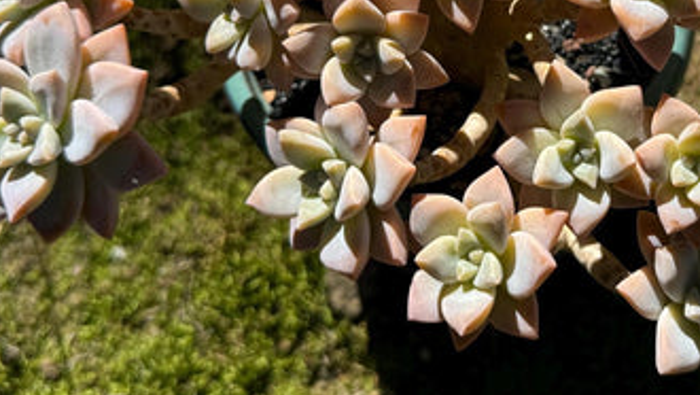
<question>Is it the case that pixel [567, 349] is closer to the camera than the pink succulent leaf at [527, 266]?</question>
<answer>no</answer>
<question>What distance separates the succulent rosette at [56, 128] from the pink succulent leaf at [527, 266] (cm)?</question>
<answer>17 centimetres</answer>
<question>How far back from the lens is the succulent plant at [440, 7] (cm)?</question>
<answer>59 centimetres</answer>
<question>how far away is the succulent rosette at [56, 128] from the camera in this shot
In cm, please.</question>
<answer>57 centimetres</answer>
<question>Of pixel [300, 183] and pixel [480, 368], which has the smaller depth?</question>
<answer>pixel [300, 183]</answer>
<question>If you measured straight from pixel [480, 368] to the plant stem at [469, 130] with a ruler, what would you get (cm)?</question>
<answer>21 centimetres</answer>
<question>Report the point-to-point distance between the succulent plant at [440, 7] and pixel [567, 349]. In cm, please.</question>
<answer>27 centimetres</answer>
